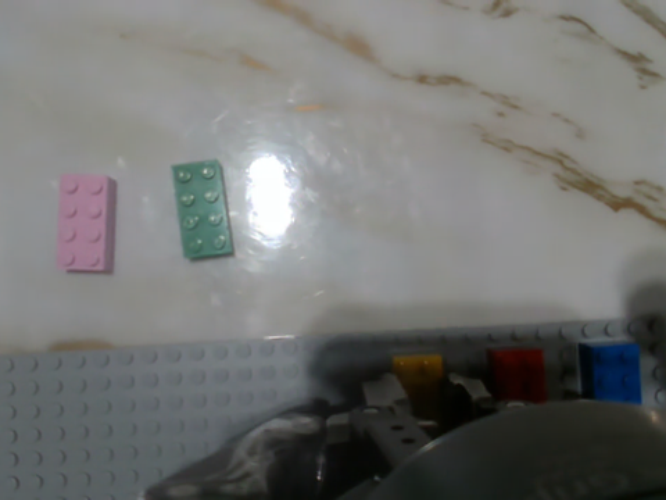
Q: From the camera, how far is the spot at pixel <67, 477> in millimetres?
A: 210
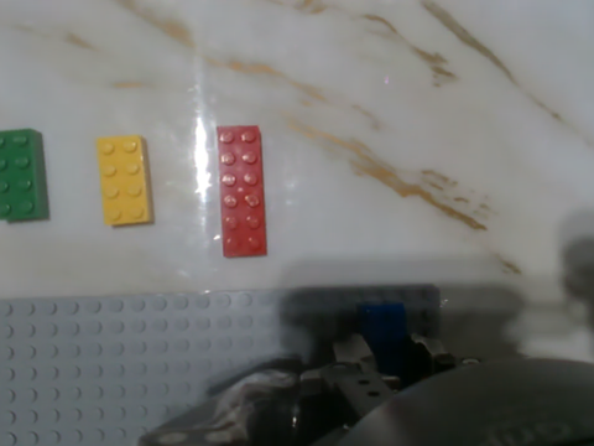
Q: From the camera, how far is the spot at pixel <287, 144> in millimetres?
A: 217
